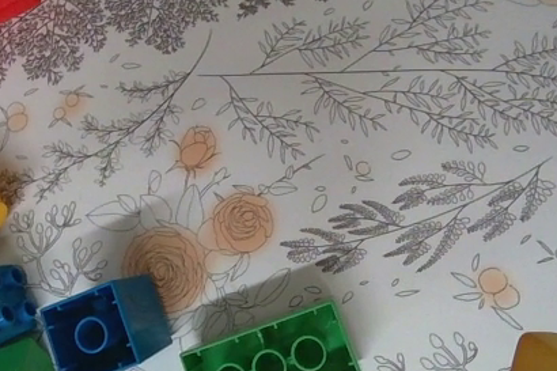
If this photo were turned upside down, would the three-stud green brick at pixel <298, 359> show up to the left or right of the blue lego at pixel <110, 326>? Left
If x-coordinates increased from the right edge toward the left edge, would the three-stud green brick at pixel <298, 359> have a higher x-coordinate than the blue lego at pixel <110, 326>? No
